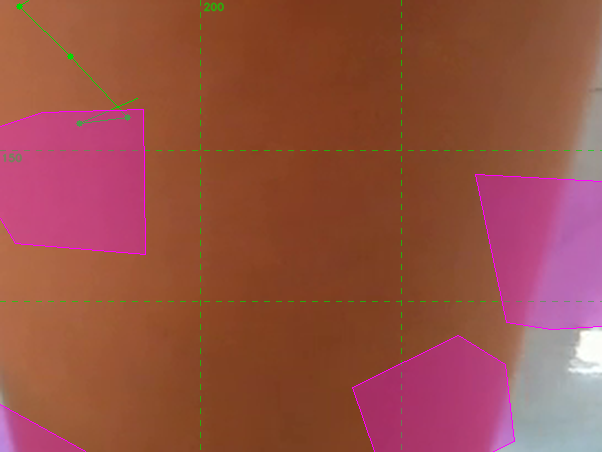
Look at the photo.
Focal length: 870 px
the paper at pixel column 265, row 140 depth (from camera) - 4.1 centimetres.
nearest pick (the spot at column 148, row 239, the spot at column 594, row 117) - The spot at column 148, row 239.
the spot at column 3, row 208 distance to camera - 4.6 centimetres.
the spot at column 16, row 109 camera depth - 4.3 centimetres.
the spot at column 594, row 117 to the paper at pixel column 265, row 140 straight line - 13.3 centimetres.
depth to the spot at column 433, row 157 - 4.3 centimetres.
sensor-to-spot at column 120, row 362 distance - 4.7 centimetres.
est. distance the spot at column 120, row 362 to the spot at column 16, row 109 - 1.5 centimetres.
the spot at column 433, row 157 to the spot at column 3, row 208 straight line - 2.3 centimetres.
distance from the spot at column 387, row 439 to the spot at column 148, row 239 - 1.8 centimetres.
